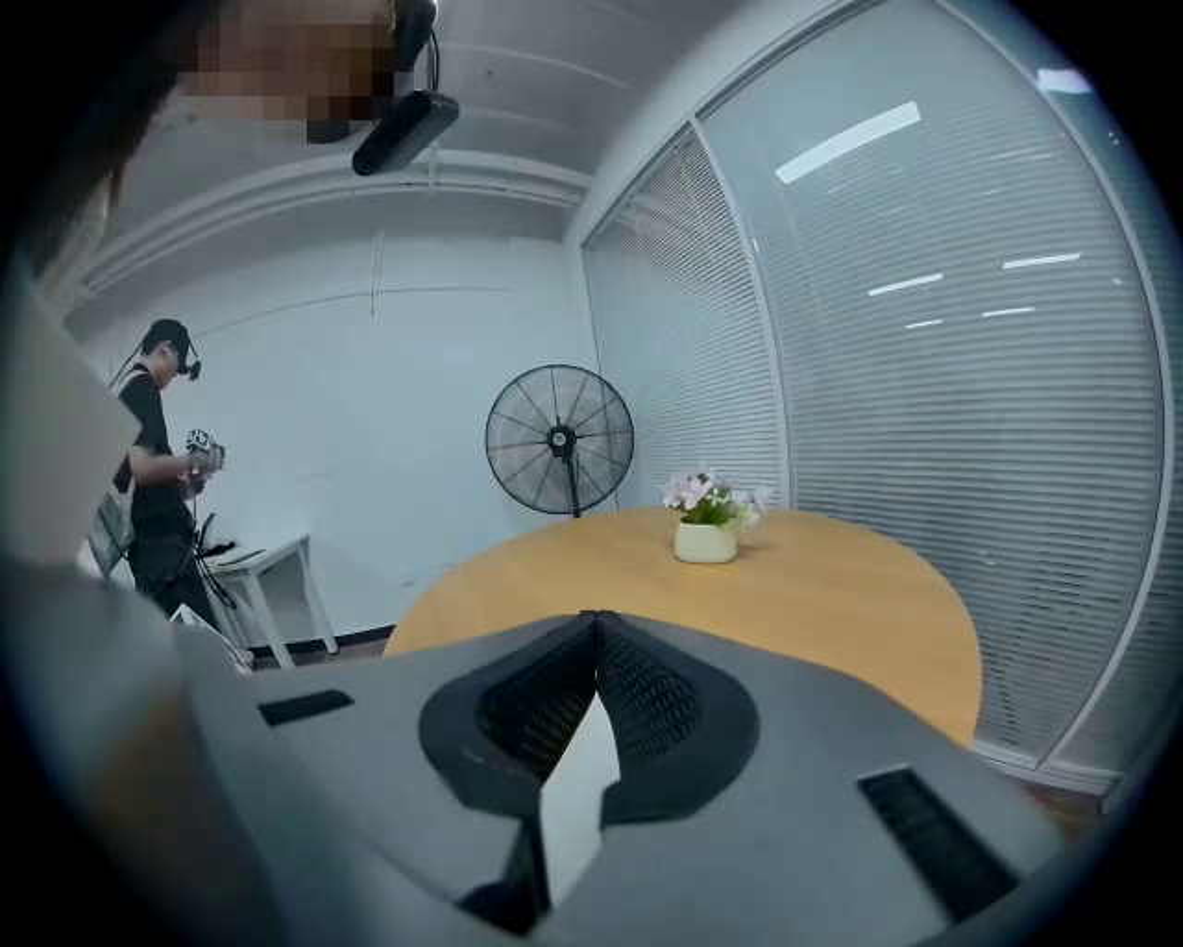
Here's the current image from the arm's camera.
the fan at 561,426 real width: 76 cm
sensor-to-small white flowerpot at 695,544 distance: 51 cm
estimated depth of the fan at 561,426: 142 cm
